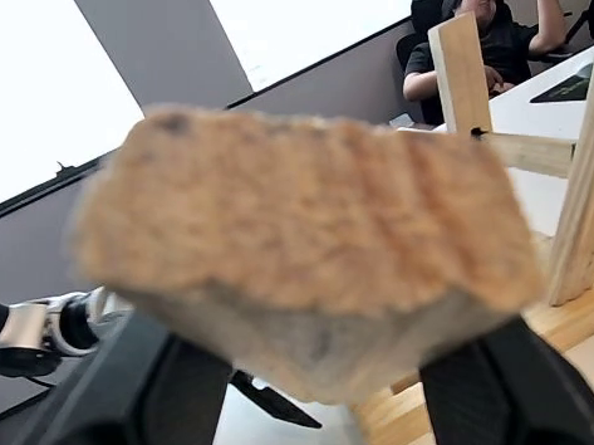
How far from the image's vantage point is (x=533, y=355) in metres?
0.06

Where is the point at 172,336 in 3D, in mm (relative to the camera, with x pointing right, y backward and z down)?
(-21, -65, 20)

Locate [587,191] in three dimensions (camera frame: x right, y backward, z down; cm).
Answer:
(17.4, -22.3, -1.8)

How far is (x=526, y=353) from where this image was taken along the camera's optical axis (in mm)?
60

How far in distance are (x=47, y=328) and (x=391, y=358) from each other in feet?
1.43

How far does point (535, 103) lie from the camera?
0.77 metres

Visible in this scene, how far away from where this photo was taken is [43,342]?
395 mm

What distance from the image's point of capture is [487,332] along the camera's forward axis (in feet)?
0.21

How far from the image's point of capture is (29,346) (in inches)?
15.28

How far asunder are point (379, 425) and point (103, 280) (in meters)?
0.26

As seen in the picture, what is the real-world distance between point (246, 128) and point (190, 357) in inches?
1.63

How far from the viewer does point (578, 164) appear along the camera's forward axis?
0.732 feet

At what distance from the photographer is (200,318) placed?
0.06 meters

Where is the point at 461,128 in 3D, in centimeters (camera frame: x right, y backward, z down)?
(15.2, -35.2, -8.6)

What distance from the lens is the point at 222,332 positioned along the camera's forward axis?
0.199 feet

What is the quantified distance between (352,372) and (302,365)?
12mm

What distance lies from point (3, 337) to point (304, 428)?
0.32m

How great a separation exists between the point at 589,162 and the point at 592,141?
13mm
